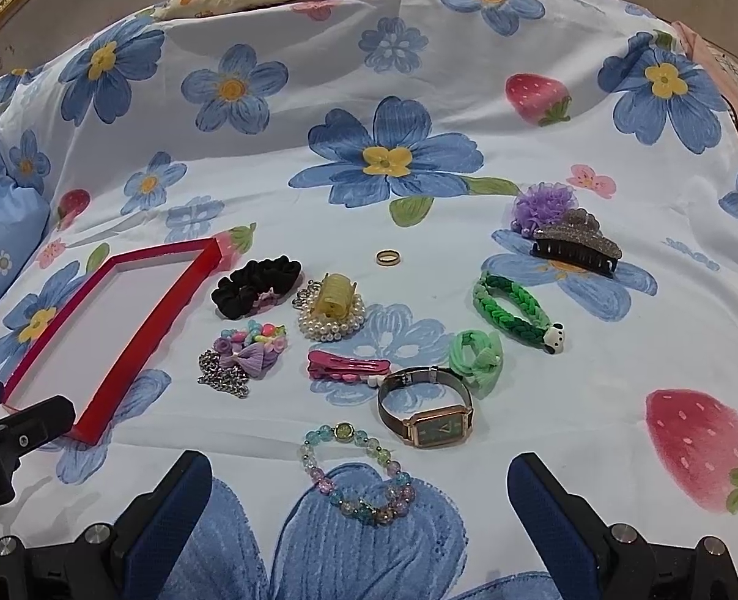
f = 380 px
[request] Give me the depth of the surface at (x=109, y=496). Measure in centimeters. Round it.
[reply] 19 cm.
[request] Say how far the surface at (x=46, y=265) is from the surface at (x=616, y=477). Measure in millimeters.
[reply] 870 mm.
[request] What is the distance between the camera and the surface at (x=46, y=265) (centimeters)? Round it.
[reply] 53 cm.
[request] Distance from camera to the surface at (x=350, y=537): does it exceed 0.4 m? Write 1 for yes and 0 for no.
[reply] 0
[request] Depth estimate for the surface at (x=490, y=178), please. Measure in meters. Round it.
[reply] 0.49 m.
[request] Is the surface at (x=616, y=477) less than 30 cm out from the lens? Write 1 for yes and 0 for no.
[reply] 1
